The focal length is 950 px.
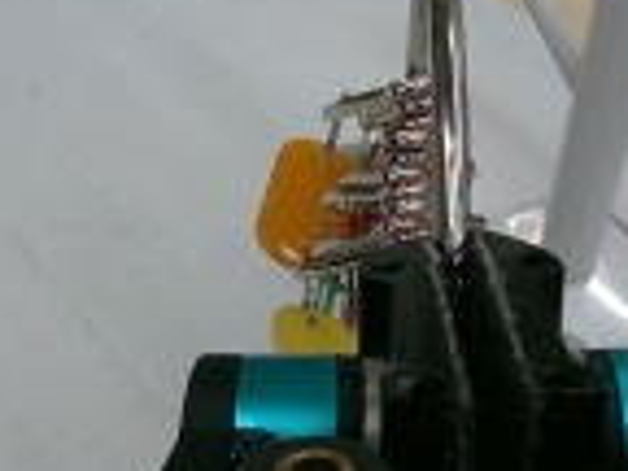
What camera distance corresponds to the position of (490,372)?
0.307 ft

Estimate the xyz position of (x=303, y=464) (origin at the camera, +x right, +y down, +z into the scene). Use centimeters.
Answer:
(-0.1, 1.8, 7.3)

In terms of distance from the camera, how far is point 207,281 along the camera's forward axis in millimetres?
331

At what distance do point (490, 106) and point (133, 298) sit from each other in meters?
0.159

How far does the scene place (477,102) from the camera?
379 mm

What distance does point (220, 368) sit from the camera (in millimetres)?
93

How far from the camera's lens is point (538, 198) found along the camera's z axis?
340 millimetres

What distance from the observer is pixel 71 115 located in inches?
15.35

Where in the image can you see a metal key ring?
[438, 89]

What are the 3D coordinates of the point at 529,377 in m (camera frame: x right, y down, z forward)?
(0.019, 0.012, 0.082)

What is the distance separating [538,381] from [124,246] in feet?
0.904

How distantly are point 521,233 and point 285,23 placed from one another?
0.519 ft

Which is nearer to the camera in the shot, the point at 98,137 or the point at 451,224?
the point at 451,224

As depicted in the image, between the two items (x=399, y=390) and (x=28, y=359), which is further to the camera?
(x=28, y=359)

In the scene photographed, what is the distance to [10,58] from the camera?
0.415m

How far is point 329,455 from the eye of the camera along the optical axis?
7.4cm

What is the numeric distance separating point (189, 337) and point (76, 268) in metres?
0.052

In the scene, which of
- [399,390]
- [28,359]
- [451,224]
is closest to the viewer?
[399,390]
